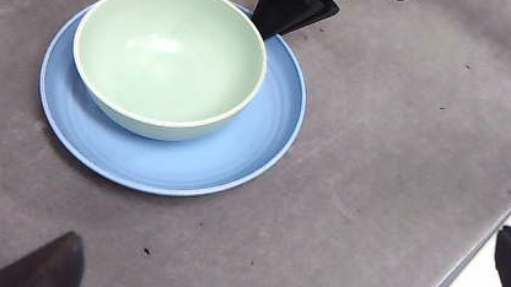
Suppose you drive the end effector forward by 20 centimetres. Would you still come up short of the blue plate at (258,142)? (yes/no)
yes
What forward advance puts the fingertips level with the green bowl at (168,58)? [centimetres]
35.8 centimetres
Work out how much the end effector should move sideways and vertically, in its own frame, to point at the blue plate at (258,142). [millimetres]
left 28 millimetres, down 113 millimetres
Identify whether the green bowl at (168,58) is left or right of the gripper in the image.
left
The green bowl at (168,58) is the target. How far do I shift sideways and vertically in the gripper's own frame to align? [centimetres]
left 10.6 centimetres, down 5.4 centimetres
